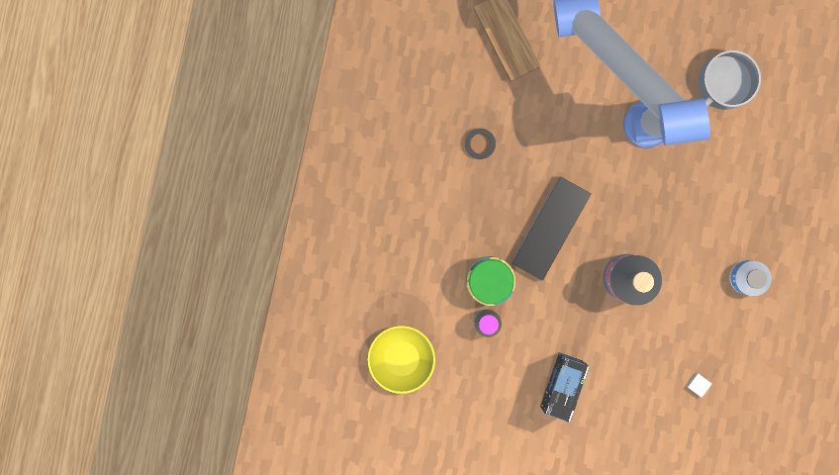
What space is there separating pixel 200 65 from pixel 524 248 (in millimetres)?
920

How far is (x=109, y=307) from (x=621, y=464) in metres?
1.101

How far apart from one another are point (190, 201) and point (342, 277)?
68.7 centimetres

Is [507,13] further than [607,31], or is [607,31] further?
[507,13]

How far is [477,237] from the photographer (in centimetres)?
397.2

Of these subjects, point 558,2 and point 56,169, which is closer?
point 558,2

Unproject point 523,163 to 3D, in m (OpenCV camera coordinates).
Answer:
(0.166, -0.117, 3.972)

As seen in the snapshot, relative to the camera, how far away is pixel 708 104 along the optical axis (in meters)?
3.888

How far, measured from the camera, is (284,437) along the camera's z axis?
3974 mm

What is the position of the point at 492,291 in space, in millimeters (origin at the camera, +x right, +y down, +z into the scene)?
(112, 83, 3859)

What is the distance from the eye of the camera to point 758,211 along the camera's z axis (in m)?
3.972

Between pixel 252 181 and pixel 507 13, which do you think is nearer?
pixel 507 13

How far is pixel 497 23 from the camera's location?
3.931 meters

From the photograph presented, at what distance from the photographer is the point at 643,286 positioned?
12.046ft

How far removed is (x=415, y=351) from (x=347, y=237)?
21.1 cm

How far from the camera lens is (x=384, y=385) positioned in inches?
155.15

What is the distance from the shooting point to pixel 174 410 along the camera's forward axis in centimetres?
458.0
